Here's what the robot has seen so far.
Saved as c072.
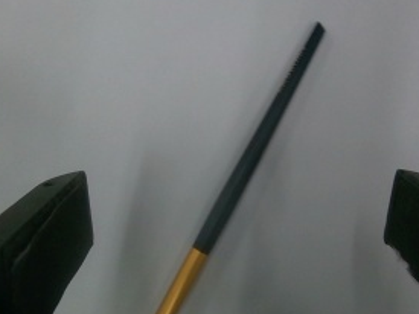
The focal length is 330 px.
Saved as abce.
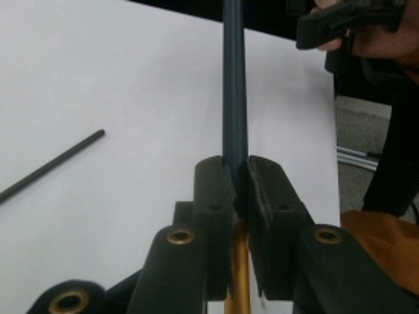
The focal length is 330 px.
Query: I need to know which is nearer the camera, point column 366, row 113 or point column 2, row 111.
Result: Point column 2, row 111, by the look of it.
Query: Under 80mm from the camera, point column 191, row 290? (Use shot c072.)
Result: No.
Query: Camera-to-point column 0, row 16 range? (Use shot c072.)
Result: Point column 0, row 16 sits about 143mm away.
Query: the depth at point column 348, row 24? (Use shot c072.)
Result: It's roughly 149mm from the lens.
